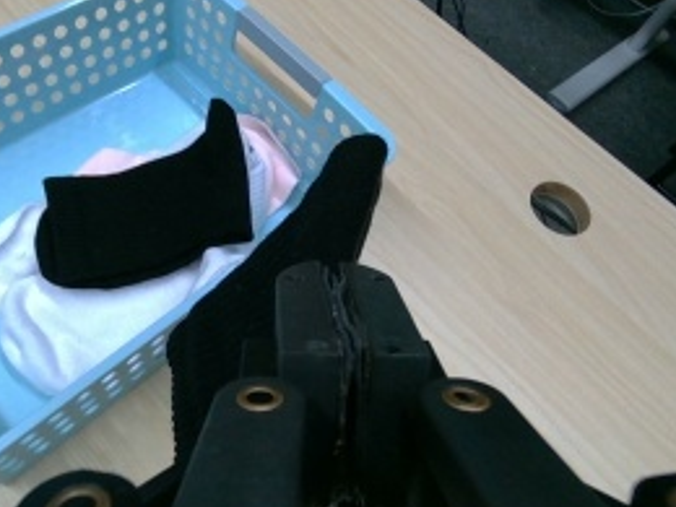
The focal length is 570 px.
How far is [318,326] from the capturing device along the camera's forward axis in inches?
3.36

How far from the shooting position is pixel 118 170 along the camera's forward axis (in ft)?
1.22

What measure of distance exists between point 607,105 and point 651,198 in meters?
1.15

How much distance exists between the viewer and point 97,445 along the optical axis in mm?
298

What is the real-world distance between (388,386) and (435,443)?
0.01 m

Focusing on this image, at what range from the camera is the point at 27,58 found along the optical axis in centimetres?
33.7

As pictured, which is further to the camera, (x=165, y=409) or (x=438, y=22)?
(x=438, y=22)

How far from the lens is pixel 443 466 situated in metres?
0.07

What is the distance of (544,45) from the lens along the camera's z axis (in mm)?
1591

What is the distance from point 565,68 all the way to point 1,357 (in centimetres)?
157.7

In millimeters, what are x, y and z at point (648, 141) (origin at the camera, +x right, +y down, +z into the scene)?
(755, -272, 1472)

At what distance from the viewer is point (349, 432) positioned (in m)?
0.08

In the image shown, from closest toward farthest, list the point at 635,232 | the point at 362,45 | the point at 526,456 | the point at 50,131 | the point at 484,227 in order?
the point at 526,456, the point at 50,131, the point at 484,227, the point at 635,232, the point at 362,45

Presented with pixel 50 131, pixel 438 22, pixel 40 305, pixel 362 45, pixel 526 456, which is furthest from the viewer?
pixel 438 22

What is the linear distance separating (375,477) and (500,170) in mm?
412

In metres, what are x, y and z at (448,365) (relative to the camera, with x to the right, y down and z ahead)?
(0.070, 0.072, 0.370)

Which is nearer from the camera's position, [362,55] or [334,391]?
[334,391]

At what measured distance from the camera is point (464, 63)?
0.51m

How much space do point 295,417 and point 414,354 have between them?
0.02 m

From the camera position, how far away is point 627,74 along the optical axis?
5.188 ft

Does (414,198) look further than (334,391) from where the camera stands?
Yes

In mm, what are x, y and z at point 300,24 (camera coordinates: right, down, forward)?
(-34, -198, 494)

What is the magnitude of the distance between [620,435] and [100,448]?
0.32m
